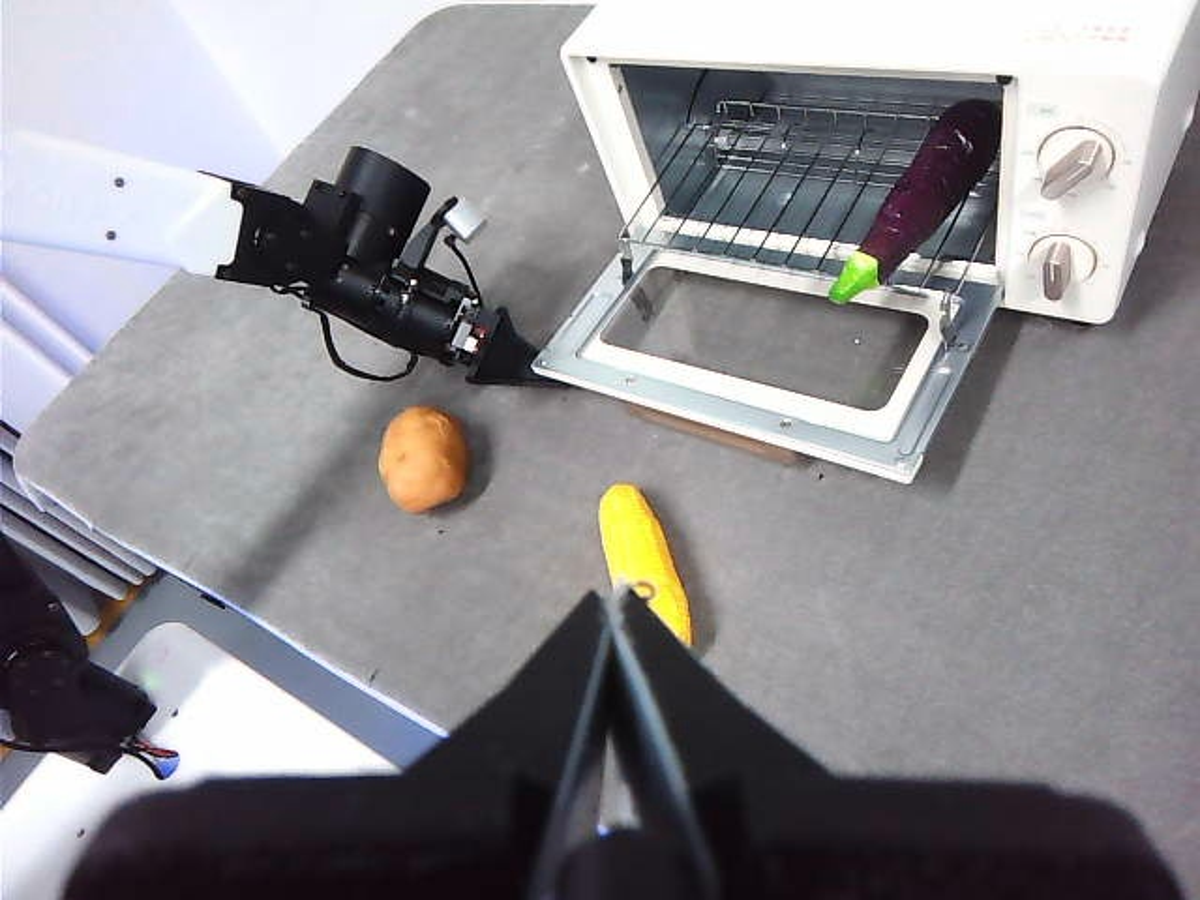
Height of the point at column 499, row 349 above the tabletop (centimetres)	5.7
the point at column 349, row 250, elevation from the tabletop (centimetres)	16.7
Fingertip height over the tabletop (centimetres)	36.9
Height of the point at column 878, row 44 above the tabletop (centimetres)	20.2
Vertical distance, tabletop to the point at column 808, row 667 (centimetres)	0.0
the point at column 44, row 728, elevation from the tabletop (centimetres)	8.7
